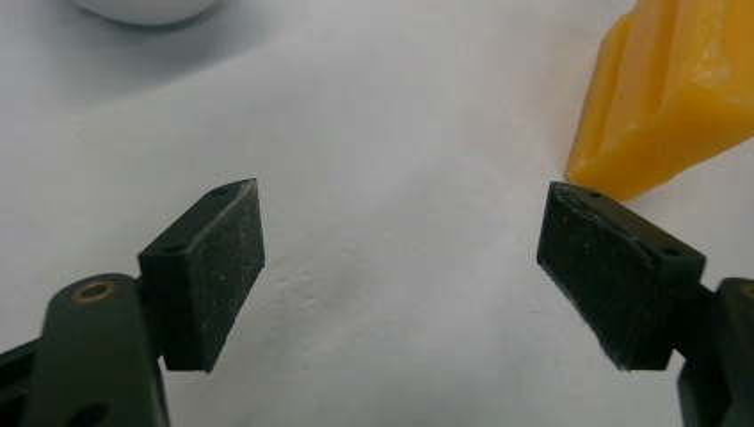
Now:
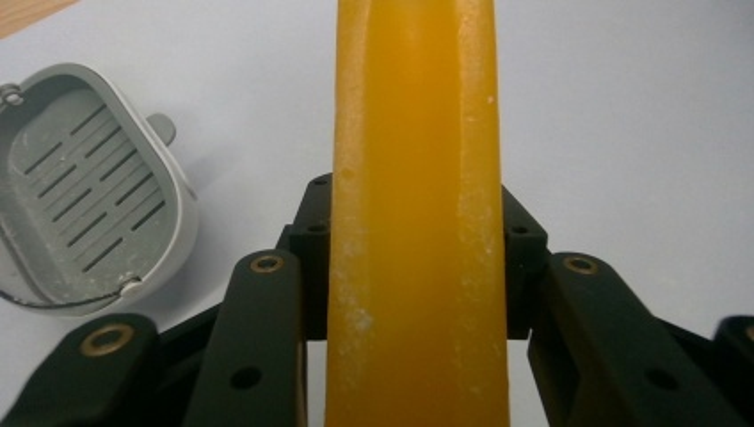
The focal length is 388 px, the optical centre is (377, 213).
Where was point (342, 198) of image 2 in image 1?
moved
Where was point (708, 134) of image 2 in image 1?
out of view
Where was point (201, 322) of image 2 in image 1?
on the gripper
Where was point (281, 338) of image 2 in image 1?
on the gripper
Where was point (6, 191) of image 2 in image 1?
out of view
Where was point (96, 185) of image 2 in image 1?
out of view
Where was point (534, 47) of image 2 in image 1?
out of view
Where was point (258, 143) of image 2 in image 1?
out of view
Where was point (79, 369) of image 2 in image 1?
on the gripper
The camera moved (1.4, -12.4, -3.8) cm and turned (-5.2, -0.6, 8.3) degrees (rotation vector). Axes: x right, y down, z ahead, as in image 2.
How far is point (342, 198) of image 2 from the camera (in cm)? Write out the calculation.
In image 1: it moved, so can't triangulate
Depth by eye ≈ 7.6 cm
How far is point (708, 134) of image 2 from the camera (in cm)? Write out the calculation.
In image 1: out of view, so can't triangulate
Depth by eye ≈ 26.5 cm
